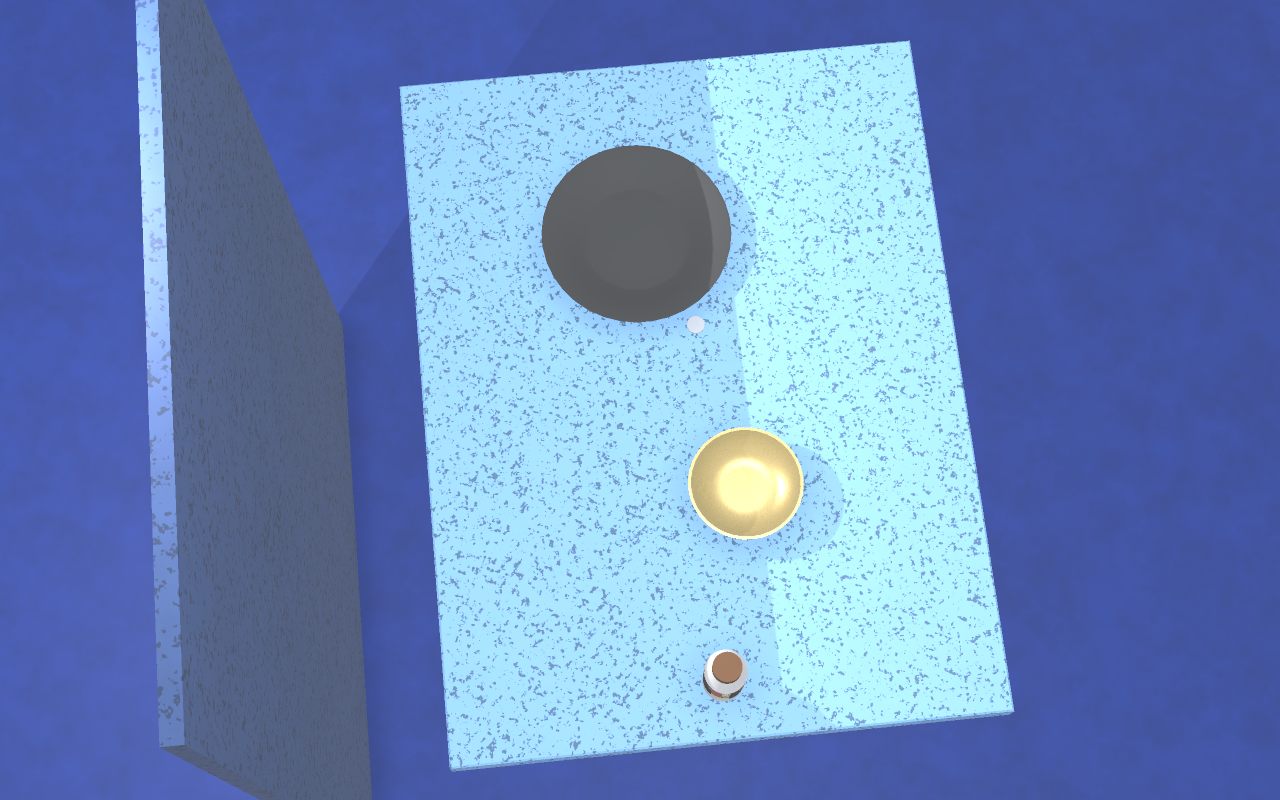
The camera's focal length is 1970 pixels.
From where the picture was taken, the point at 700,487 is about 2.08 m away.
Going straight from the bottle at 724,675 to the point at 699,231 covers 0.51 m.
distance from the plate at 636,233 to the bowl at 745,483 is roughly 0.31 m
The point at 795,481 appears at a camera distance of 2.07 m.
